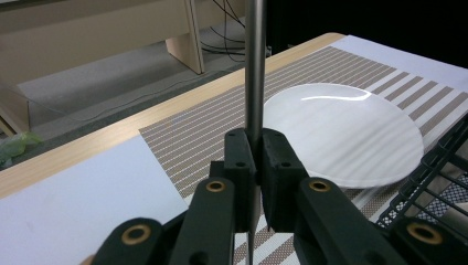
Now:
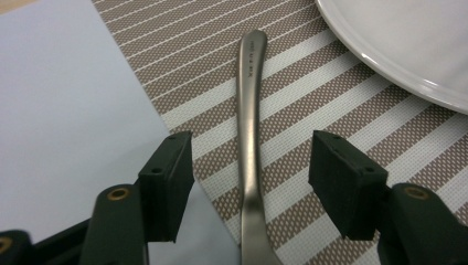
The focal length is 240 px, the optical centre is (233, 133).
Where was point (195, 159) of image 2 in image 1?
hidden
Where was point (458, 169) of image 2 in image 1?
hidden
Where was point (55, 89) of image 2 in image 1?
[129, 189]
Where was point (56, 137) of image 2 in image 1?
[130, 213]
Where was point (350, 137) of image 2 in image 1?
hidden
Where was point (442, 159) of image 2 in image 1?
hidden
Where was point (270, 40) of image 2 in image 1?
hidden
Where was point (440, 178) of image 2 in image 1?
hidden
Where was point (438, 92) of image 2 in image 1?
[316, 175]
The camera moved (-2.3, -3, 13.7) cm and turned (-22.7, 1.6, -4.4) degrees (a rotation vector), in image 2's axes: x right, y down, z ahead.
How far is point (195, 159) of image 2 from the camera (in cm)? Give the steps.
Match in image 1: hidden, so can't triangulate
Estimated depth ≈ 12.5 cm
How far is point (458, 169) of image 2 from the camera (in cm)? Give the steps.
Match in image 1: hidden, so can't triangulate
Estimated depth ≈ 12.4 cm
